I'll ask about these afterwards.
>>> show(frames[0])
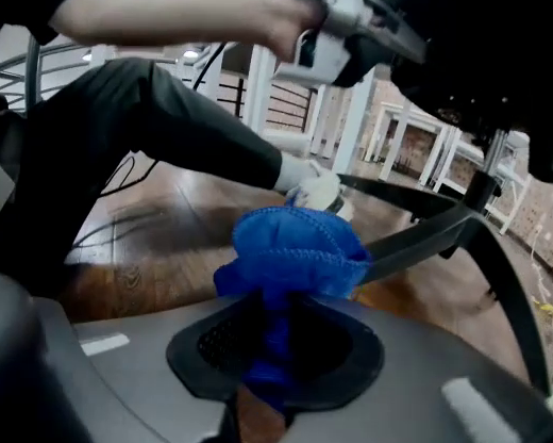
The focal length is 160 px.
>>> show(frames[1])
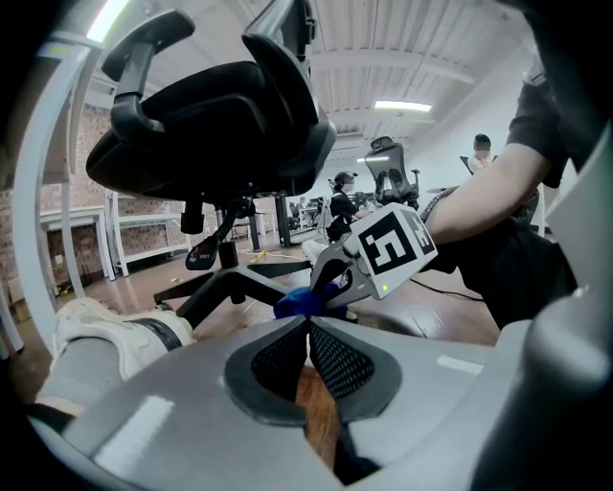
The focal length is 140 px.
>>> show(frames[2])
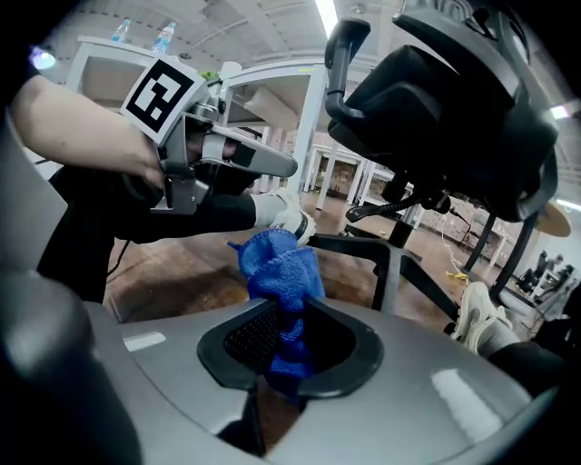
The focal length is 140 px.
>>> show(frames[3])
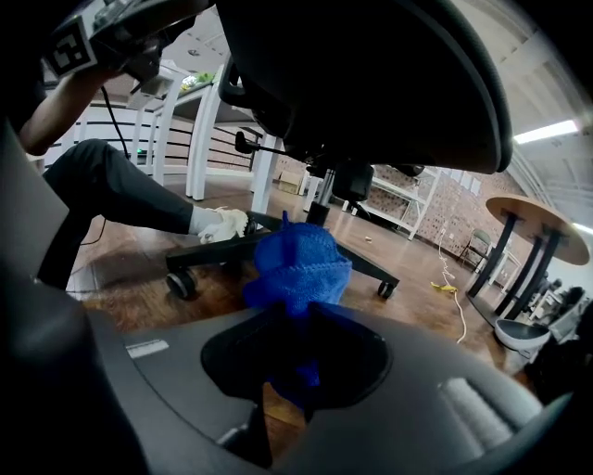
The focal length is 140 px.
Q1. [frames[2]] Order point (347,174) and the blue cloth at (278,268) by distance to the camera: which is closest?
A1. blue cloth at (278,268)

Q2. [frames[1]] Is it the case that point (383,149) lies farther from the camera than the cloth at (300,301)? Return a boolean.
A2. True

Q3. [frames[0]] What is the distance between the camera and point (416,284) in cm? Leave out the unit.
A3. 25.2

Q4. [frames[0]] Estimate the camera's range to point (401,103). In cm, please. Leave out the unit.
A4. 161.7

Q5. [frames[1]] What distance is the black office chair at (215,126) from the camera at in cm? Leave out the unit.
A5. 14.3

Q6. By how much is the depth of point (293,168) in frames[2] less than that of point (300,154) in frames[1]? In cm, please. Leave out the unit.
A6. 7.3

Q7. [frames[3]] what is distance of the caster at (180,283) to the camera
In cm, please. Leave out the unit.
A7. 22.2

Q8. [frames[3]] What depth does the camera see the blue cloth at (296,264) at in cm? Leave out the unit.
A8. 10.3

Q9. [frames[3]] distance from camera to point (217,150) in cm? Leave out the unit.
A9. 196.9

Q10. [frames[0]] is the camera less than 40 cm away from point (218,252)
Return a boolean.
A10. True

